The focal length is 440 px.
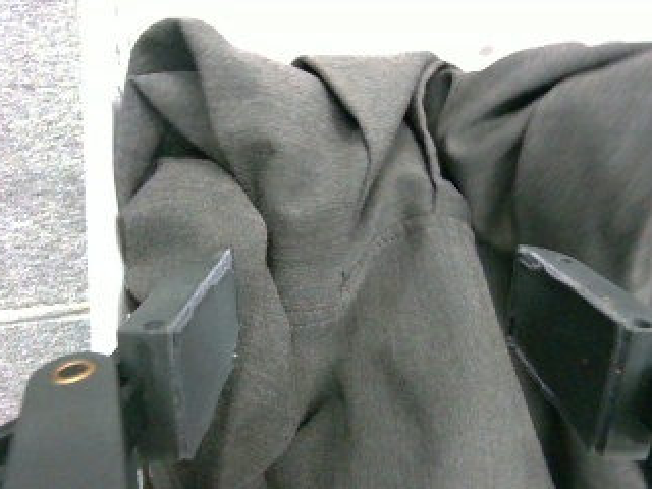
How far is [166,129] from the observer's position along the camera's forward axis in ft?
0.465

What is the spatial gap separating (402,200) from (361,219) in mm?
18

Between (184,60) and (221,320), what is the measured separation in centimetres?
9.3

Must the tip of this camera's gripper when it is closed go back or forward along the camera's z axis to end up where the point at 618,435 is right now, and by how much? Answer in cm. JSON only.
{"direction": "back", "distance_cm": 4.5}

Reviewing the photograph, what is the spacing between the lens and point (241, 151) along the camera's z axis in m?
0.122

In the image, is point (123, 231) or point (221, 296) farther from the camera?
point (123, 231)

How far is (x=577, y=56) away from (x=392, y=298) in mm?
120

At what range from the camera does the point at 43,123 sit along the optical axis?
2.653 feet

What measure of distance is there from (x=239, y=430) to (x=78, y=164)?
32.67 inches

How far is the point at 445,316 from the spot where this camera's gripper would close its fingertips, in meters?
0.035

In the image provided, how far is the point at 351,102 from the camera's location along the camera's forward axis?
137 millimetres

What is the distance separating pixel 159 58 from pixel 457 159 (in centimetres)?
11.1

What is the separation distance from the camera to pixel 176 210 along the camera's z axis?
0.118m

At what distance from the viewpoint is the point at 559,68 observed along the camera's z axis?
0.545ft

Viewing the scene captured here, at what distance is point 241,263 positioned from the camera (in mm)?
118

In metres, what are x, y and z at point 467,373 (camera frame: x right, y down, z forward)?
(0.041, 0.037, 0.126)

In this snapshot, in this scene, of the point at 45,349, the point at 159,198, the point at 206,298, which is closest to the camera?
the point at 206,298

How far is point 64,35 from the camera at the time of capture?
2.784 ft

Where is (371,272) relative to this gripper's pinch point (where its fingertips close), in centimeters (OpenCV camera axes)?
(0.2, 0.2, 3.9)

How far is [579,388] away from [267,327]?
77mm

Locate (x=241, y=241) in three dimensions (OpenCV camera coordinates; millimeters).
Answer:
(-22, -1, 118)

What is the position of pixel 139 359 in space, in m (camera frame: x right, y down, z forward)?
(-0.029, 0.018, 0.071)

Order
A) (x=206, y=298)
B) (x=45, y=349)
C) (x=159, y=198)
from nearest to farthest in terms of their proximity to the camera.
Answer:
(x=206, y=298) → (x=159, y=198) → (x=45, y=349)

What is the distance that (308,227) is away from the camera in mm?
129

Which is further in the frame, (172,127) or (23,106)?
(23,106)

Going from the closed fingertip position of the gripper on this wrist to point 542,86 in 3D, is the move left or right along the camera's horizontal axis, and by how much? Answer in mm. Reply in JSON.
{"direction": "right", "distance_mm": 70}

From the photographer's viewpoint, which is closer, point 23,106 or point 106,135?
point 106,135
